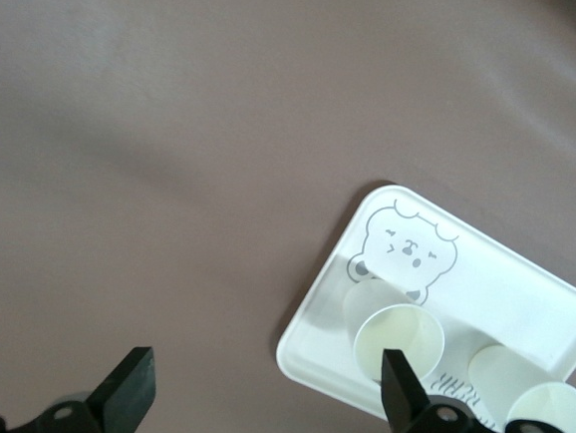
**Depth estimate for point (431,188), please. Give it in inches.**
About 14.7 inches from the camera.

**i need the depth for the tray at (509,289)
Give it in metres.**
0.399 metres or so.

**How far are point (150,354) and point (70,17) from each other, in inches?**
It comes to 11.9 inches.

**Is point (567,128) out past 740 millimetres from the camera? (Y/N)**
N.

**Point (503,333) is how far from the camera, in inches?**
Maybe 16.1 inches.

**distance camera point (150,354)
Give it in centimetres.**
Roughly 14.7 centimetres from the viewpoint.

